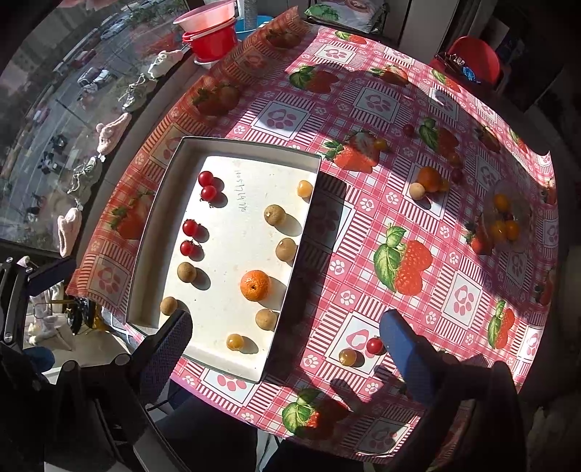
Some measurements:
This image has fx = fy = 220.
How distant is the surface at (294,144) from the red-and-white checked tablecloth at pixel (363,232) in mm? 160 millimetres.
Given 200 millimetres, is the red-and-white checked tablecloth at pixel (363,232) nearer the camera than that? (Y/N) N.
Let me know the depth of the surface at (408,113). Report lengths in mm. 300 millimetres.
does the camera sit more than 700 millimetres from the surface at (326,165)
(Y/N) N.
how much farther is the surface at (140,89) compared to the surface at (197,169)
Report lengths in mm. 465 millimetres.
